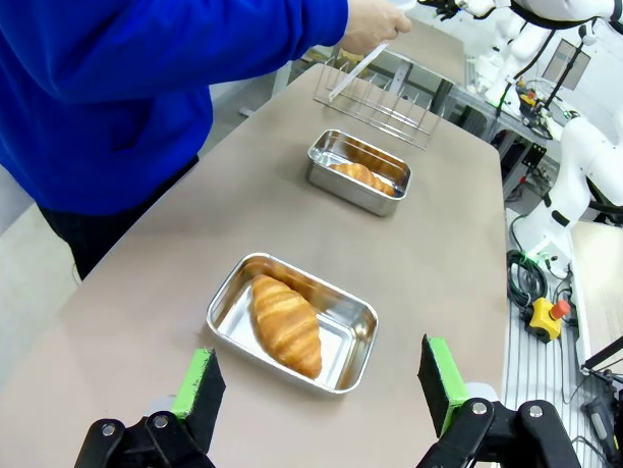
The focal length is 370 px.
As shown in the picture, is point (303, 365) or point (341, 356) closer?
point (303, 365)

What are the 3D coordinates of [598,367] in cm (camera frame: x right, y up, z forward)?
(61.7, -28.2, 58.6)

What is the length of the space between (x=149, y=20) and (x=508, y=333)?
0.85 meters

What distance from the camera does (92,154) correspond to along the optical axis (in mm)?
405

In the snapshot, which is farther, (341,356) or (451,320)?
(451,320)

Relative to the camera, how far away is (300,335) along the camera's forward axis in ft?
1.37

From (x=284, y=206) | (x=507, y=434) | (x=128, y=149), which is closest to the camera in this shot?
(x=507, y=434)

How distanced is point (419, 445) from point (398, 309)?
0.20 m

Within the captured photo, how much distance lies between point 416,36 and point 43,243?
92.42 inches

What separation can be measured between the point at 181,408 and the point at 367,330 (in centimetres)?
37.0

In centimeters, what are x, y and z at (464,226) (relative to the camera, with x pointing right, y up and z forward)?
(30.8, 1.6, 70.2)

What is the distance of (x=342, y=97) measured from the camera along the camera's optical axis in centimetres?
91.9

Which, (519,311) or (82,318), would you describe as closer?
(82,318)

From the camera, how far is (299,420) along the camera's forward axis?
38.7 cm

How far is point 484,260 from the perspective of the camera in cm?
65.3

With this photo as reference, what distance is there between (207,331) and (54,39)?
358mm

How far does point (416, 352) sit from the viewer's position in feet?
1.59

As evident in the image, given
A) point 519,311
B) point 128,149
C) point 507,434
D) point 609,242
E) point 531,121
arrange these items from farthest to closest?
point 531,121
point 609,242
point 519,311
point 128,149
point 507,434

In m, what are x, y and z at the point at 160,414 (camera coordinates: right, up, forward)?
(-0.048, -0.057, 0.100)

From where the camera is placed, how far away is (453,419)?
3.81 inches

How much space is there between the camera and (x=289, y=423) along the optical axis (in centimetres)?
38.2

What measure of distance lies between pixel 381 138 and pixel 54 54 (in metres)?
0.71

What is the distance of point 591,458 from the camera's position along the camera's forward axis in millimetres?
548
